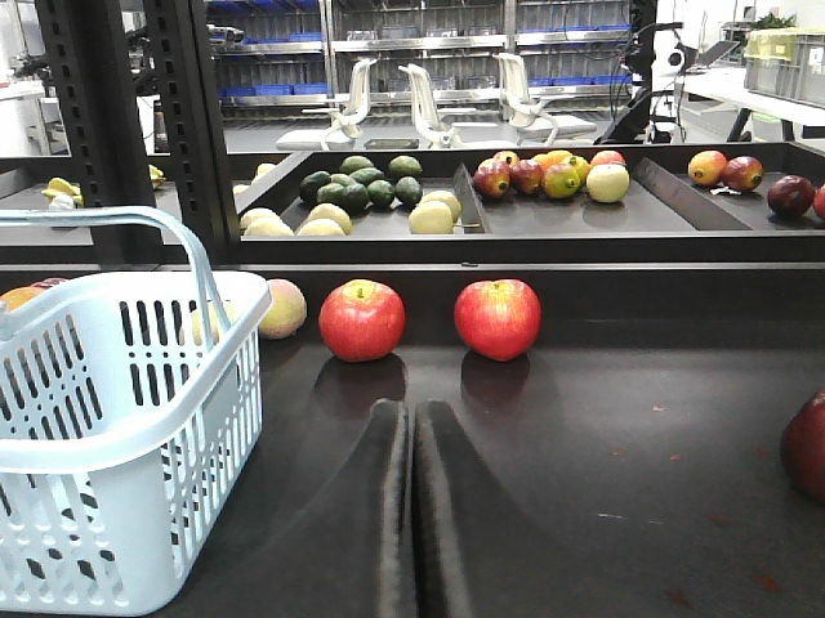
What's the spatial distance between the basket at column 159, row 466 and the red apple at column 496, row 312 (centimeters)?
40.1
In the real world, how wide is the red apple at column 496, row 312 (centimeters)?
9.4
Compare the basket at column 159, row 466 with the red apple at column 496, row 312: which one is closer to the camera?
basket
